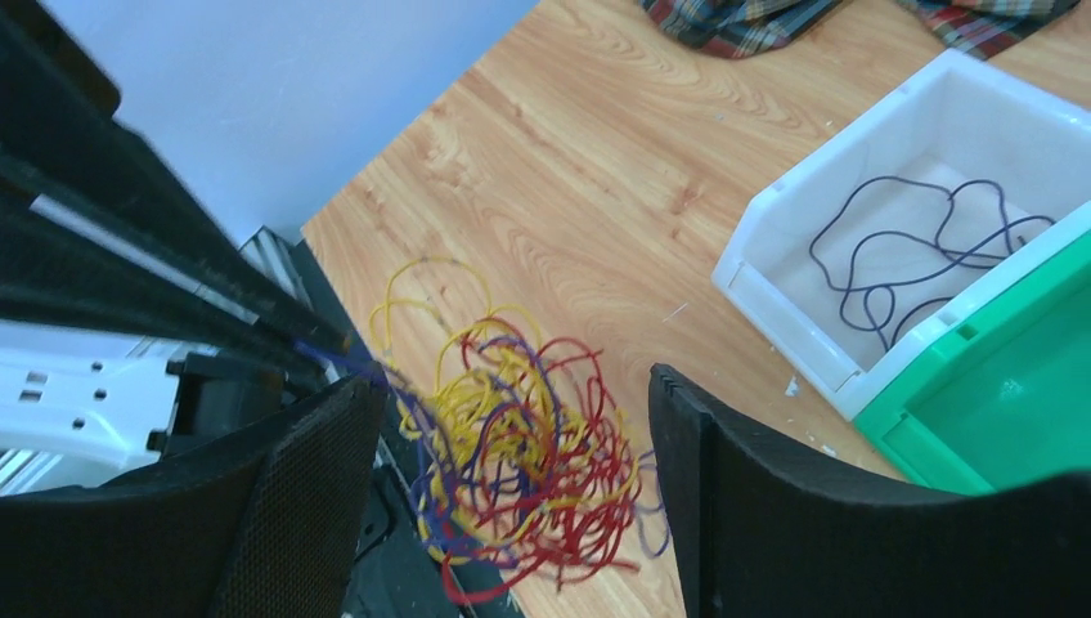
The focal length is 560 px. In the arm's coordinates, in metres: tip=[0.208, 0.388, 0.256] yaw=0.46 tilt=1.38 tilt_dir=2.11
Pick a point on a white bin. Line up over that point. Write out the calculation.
White bin: pixel (968, 125)
Going straight down, the gripper lands at: (680, 506)
Error right in the image: about 0.202 m
Error up in the image: about 0.196 m
Image right, in the arm's axes = (cos(yaw), sin(yaw)) = (cos(0.46), sin(0.46)) = (0.896, 0.444)
Image up, in the arm's axes = (-sin(yaw), cos(yaw)) = (-0.444, 0.896)
Move = error right * image right + error up * image up = 0.202 * (0.896, 0.444) + 0.196 * (-0.444, 0.896) = (0.094, 0.265) m
New position = tip + move = (0.208, 0.388) + (0.094, 0.265) = (0.302, 0.653) m
Distance to move = sqrt(0.094^2 + 0.265^2) = 0.281 m
Already lined up (within 0.02 m)? 0.281 >= 0.02, so no
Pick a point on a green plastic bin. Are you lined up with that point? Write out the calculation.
Green plastic bin: pixel (975, 421)
Going straight down, the gripper lands at: (680, 506)
Error right in the image: about 0.166 m
Error up in the image: about 0.034 m
Image right, in the arm's axes = (cos(yaw), sin(yaw)) = (cos(0.46), sin(0.46)) = (0.896, 0.444)
Image up, in the arm's axes = (-sin(yaw), cos(yaw)) = (-0.444, 0.896)
Move = error right * image right + error up * image up = 0.166 * (0.896, 0.444) + 0.034 * (-0.444, 0.896) = (0.134, 0.104) m
New position = tip + move = (0.208, 0.388) + (0.134, 0.104) = (0.342, 0.492) m
Distance to move = sqrt(0.134^2 + 0.104^2) = 0.170 m
Lined up (within 0.02 m)? 0.170 >= 0.02, so no
